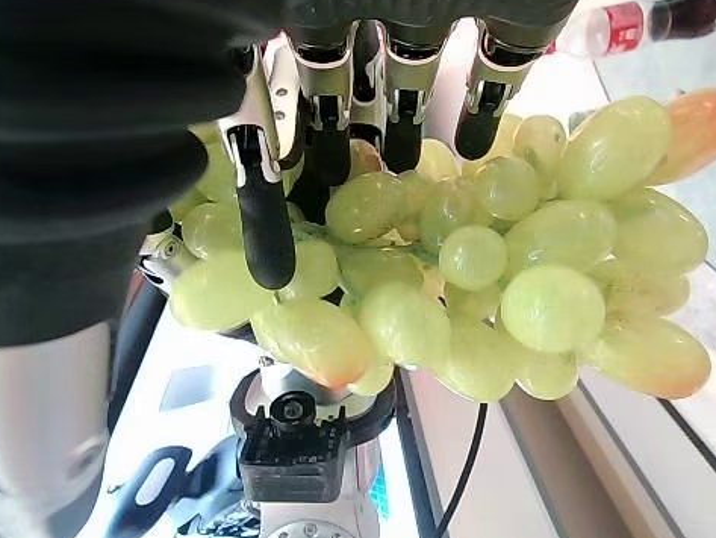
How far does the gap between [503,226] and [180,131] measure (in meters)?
0.087

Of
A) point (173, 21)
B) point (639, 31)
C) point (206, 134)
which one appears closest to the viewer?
point (173, 21)

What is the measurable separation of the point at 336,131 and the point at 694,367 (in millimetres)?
111

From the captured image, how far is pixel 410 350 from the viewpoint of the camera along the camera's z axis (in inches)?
4.78

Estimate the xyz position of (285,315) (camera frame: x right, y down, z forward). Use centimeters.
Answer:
(-2.0, 1.3, 13.3)

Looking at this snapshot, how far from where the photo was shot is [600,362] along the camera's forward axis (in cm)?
11.0

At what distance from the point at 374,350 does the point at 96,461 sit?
0.235ft

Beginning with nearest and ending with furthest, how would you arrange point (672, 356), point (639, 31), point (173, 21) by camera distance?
point (173, 21) → point (672, 356) → point (639, 31)

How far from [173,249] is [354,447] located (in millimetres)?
115

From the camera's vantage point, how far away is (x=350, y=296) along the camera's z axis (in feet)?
0.441

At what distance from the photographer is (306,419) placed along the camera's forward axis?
19.9cm

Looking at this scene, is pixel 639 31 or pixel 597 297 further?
pixel 639 31

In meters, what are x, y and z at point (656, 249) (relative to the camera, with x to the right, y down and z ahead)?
(0.070, -0.005, 0.109)

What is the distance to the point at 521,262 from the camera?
0.116 meters

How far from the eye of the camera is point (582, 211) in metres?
0.114

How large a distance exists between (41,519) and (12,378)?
26mm

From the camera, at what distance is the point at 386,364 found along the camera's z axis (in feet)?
0.445

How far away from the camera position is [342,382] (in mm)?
130

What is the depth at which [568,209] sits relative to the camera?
0.116 meters

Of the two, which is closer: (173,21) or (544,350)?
(173,21)

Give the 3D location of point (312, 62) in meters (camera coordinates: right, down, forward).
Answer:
(-0.010, -0.048, 0.115)
